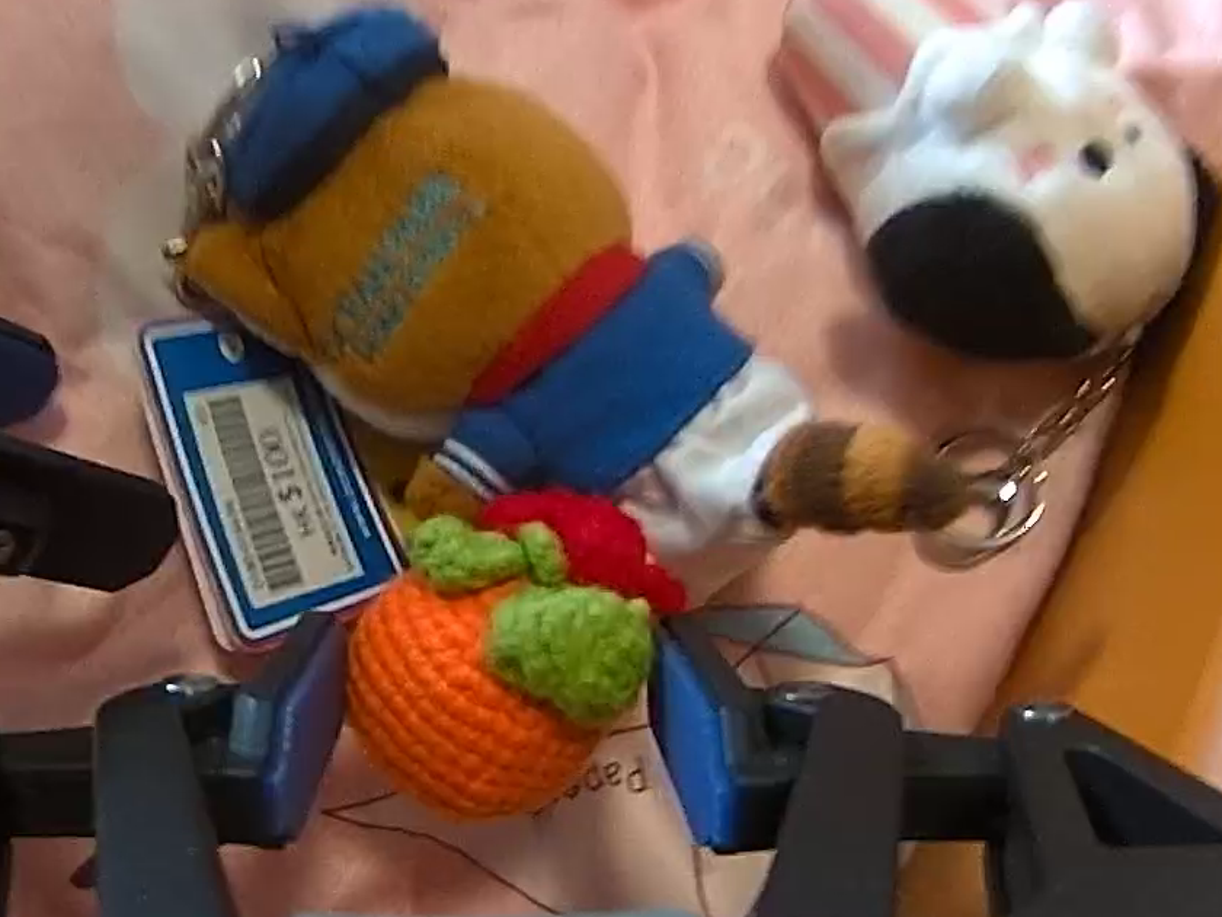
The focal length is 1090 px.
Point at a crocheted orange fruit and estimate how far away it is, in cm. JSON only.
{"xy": [442, 724], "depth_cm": 13.1}
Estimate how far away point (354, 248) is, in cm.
17.8
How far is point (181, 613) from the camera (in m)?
0.188
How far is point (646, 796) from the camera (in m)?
0.199
